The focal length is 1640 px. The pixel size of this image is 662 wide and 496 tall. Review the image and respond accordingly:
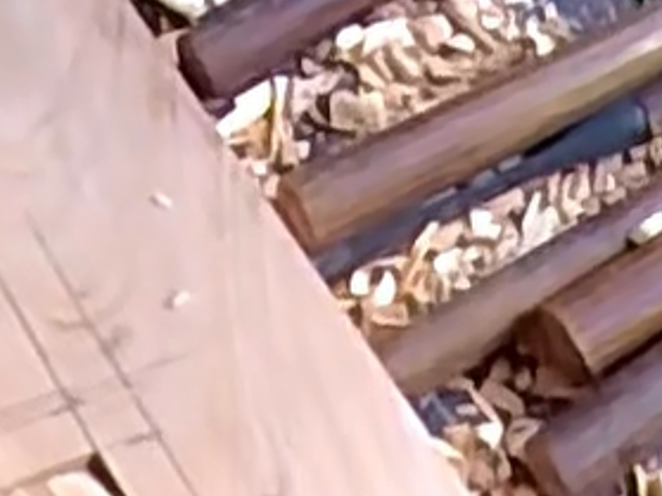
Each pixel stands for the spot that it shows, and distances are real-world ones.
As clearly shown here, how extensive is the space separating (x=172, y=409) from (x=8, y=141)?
0.236ft

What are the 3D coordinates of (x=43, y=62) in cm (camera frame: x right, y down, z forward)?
(-5.9, -3.9, 34.9)

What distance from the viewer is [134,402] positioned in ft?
0.986

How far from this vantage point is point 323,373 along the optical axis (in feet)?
0.984

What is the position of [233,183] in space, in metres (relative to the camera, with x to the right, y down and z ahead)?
(-0.019, -0.013, 0.326)

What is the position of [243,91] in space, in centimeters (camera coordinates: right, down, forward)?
(-2.1, -3.9, 40.8)

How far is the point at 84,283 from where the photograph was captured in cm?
31.5

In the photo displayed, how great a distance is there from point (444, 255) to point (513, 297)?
0.030 m

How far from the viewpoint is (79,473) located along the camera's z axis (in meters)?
0.294

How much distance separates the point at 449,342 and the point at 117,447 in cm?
8.4

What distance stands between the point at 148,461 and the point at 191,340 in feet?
0.083

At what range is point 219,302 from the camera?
1.027ft

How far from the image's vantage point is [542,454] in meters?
0.333

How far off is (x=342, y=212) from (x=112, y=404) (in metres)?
0.085

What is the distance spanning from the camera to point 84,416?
30.0 centimetres

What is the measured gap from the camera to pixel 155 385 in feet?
0.993

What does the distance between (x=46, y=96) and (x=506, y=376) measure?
0.115 m

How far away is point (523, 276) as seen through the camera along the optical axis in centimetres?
35.7
